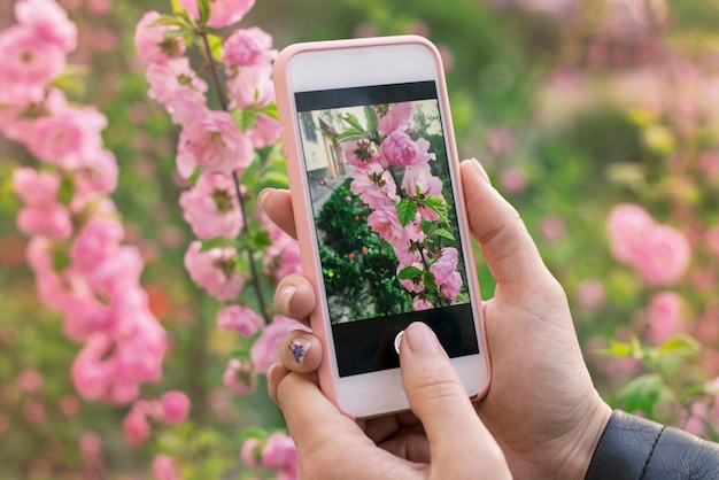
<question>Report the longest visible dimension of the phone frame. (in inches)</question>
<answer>Roughly 5.4 inches.</answer>
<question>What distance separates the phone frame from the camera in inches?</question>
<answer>Roughly 18.5 inches.</answer>
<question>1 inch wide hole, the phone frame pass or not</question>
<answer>No.</answer>
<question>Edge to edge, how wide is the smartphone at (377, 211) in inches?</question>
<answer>Roughly 2.4 inches.</answer>
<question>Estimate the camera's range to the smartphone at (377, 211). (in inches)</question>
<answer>Roughly 18.4 inches.</answer>
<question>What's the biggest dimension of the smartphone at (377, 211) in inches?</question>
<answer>Roughly 5.5 inches.</answer>
